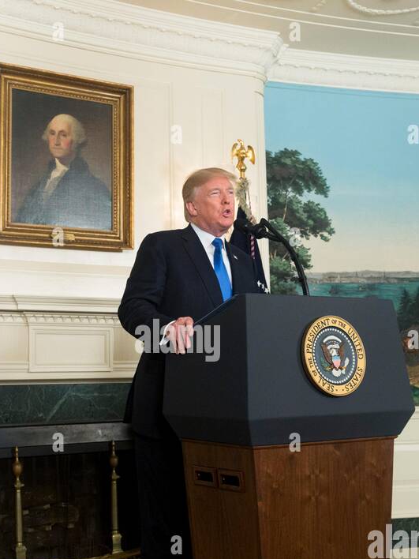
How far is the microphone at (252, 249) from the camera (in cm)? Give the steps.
Opposite edges: (239, 210), (309, 295)
Real size across the view ~ 35.4 cm
Size in pixels = sqrt((309 - 239)**2 + (295 - 210)**2) = 110 px
Focal length ~ 690 px
Depth = focal length * real size / size in pixels = 690 * 35.4 / 110 = 222.1 cm
